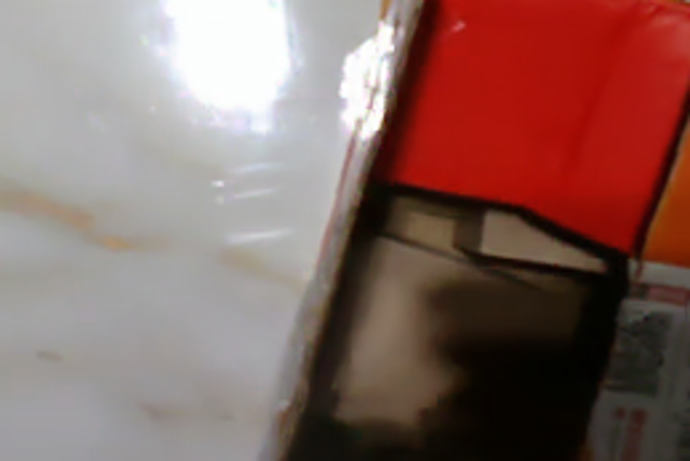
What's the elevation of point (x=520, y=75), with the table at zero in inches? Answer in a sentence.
It's 5.2 in up.

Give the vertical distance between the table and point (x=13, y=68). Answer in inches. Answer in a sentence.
Its height is 0.0 in.

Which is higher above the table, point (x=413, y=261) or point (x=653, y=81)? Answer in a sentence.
Point (x=653, y=81) is higher.

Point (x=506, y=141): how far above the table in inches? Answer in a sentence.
Its height is 5.0 in.

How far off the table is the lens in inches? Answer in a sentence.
The camera is at 16.8 in.

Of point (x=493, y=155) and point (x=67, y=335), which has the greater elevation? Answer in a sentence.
Point (x=493, y=155) is higher.

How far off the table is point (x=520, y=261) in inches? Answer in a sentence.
It's 2.5 in up.

